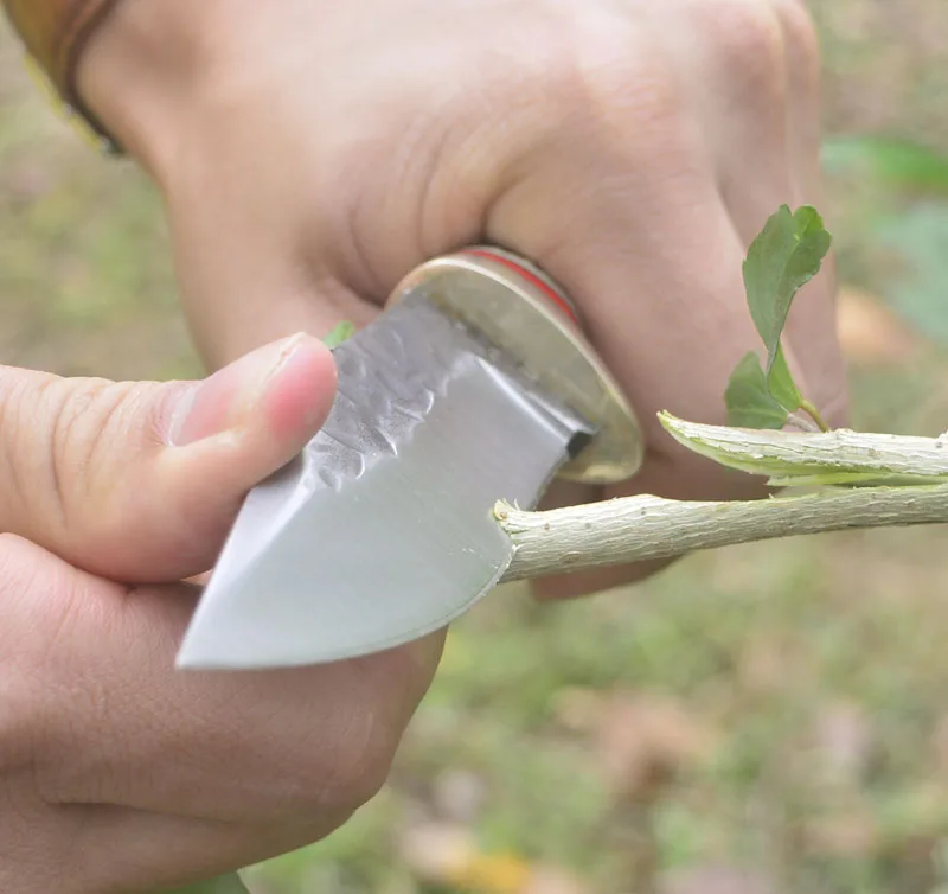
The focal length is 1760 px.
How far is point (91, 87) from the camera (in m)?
0.377
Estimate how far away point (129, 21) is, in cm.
36.0
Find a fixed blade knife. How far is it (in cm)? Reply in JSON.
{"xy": [416, 471], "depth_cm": 25.7}
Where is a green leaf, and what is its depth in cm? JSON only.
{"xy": [782, 270], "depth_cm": 24.7}
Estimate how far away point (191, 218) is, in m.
0.348
